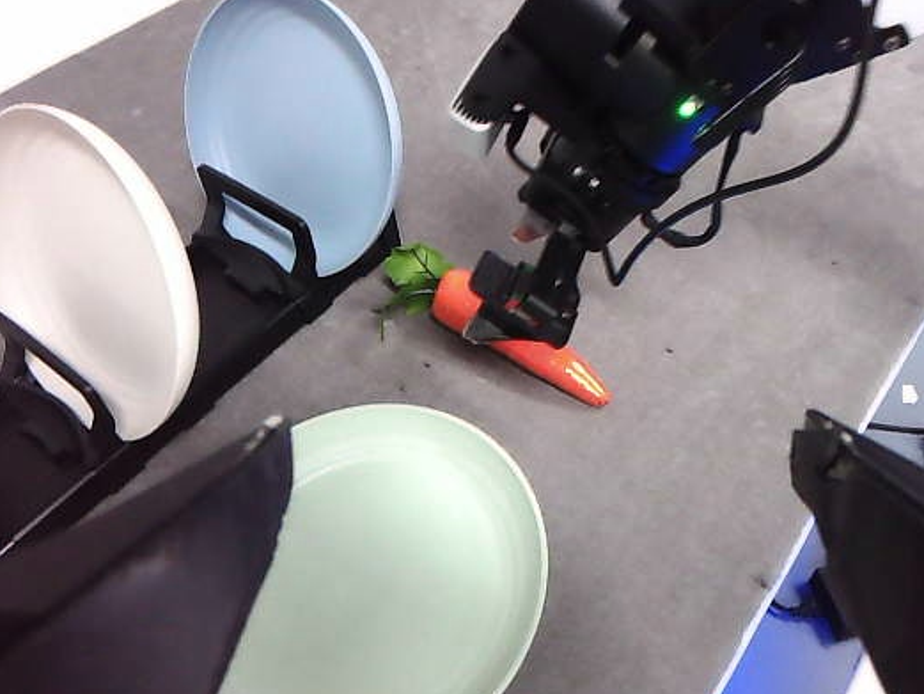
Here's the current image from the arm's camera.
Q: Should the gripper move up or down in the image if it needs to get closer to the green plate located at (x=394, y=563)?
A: down
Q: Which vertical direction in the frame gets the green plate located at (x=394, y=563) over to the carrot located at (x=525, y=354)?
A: up
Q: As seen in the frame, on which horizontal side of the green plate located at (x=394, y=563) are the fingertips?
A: right
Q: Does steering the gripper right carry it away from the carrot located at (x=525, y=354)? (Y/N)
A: Y
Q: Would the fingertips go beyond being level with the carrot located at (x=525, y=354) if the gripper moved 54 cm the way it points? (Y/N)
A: Y
